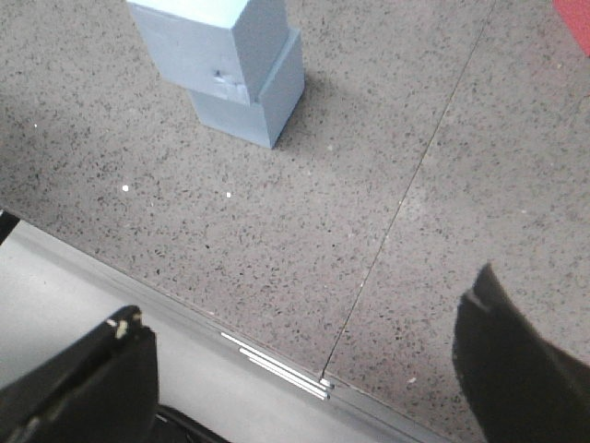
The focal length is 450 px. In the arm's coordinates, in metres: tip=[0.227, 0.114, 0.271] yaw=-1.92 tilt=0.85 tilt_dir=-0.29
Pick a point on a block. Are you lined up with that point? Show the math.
Block: at (216, 48)
Spot straight below the gripper: (322, 399)
Offset right in the picture ~ -0.045 m
Offset up in the picture ~ 0.156 m
Picture right, in the arm's axes = (cos(yaw), sin(yaw)) = (cos(-1.92), sin(-1.92)) = (-0.342, -0.940)
Picture up, in the arm's axes = (-sin(yaw), cos(yaw)) = (0.940, -0.342)
Move = offset right * picture right + offset up * picture up = -0.045 * (-0.342, -0.940) + 0.156 * (0.940, -0.342) = (0.162, -0.011) m
Goal = tip + move = (0.227, 0.114) + (0.162, -0.011) = (0.389, 0.103) m
Distance to move = sqrt(0.162**2 + (-0.011)**2) = 0.162 m
Lined up (within 0.02 m)? 0.162 >= 0.02, so no
